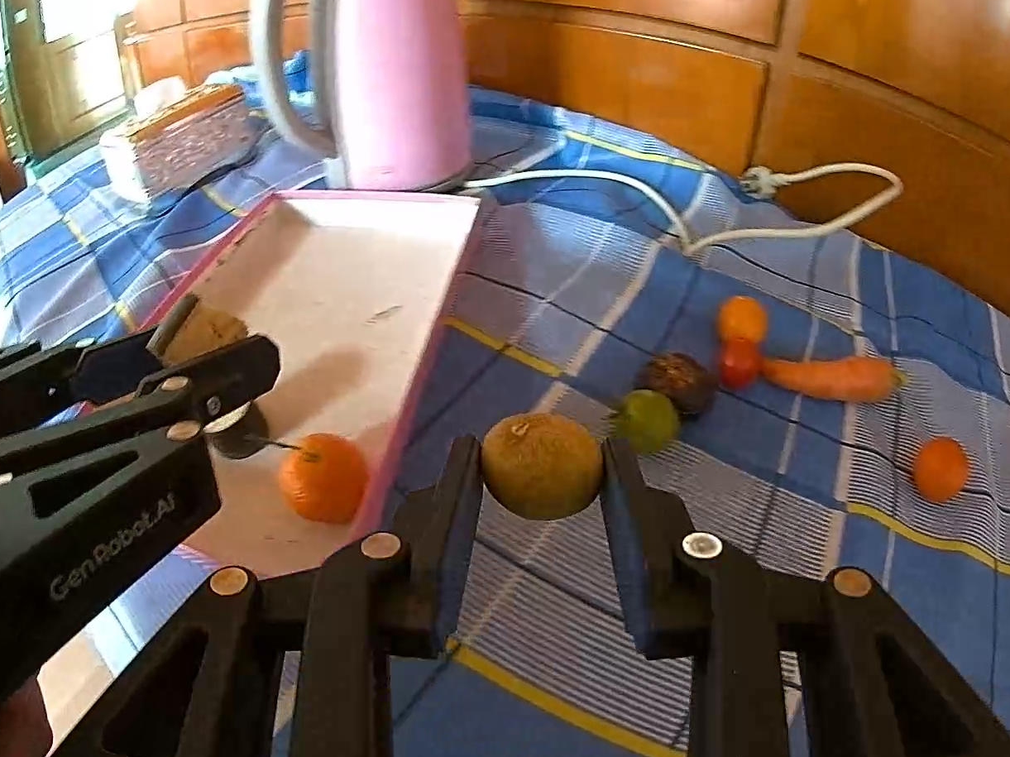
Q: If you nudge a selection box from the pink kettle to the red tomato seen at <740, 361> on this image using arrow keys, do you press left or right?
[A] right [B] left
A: A
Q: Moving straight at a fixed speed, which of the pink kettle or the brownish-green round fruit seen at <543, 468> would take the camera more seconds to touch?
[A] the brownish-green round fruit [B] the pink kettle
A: B
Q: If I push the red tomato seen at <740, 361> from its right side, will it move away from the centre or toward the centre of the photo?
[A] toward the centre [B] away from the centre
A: A
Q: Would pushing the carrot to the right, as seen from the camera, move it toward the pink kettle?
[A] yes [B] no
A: B
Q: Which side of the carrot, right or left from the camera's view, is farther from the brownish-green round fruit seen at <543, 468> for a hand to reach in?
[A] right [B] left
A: A
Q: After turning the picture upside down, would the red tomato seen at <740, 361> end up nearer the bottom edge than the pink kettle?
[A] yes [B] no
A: B
